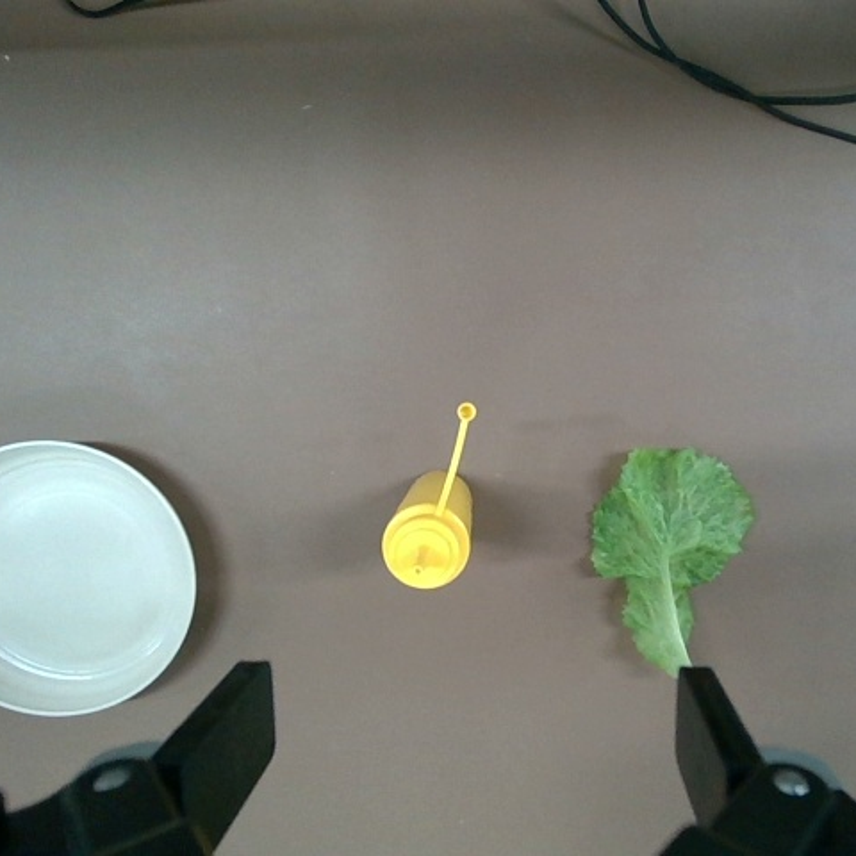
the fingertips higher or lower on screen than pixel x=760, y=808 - Higher.
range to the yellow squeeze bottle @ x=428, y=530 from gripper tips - 206 mm.
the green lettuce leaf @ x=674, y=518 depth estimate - 506 mm.
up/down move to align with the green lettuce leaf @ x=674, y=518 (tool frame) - Down 43 mm.
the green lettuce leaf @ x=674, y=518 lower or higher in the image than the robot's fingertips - Higher.
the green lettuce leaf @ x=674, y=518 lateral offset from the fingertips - Right 122 mm.
